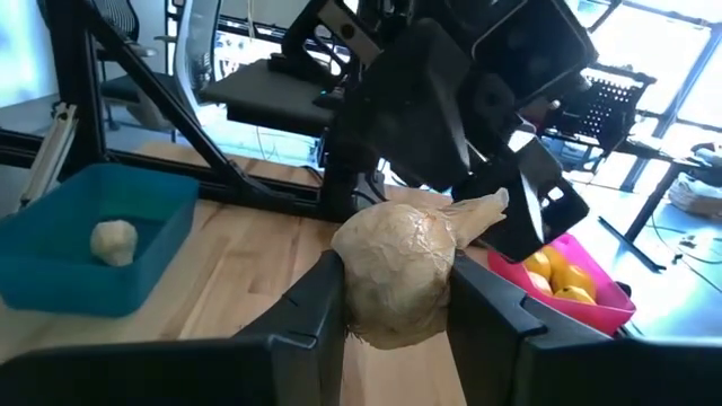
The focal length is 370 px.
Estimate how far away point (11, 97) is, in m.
2.72
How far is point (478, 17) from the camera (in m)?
0.19
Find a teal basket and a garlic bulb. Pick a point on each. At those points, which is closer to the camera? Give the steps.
Teal basket: at (56, 280), depth ≈ 30.1 cm
Garlic bulb: at (397, 241), depth ≈ 9.0 cm
Comparison: 9.0 < 30.1
Closer: garlic bulb
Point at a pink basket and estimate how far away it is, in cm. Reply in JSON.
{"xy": [605, 316], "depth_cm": 41.3}
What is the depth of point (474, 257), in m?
0.57
